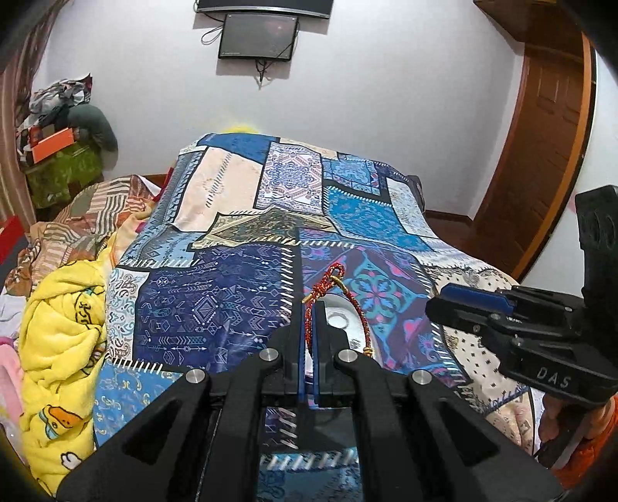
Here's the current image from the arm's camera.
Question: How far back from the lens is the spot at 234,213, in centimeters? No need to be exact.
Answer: 49 centimeters

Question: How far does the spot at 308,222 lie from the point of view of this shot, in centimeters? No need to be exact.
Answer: 44 centimeters

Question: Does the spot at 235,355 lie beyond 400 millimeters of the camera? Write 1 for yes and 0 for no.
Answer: 0

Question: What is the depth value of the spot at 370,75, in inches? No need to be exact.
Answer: 45 inches

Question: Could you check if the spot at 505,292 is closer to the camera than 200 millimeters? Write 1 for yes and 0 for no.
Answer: 1

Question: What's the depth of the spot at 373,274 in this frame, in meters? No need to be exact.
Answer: 0.31 meters

